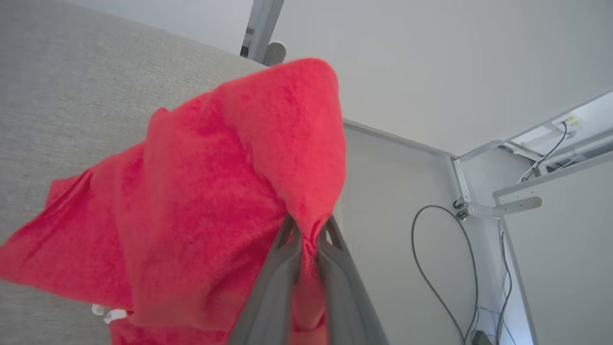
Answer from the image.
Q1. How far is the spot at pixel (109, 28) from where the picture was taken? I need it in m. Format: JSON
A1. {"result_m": 0.260}

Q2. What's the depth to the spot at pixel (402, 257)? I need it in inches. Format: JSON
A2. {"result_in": 25.3}

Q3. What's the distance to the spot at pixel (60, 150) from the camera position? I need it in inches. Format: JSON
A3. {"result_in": 7.4}

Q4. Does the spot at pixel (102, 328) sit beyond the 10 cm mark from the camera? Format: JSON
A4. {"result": true}

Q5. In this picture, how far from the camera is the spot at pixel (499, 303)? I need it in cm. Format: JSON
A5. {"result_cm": 65.9}

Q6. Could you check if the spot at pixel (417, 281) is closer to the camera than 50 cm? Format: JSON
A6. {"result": false}

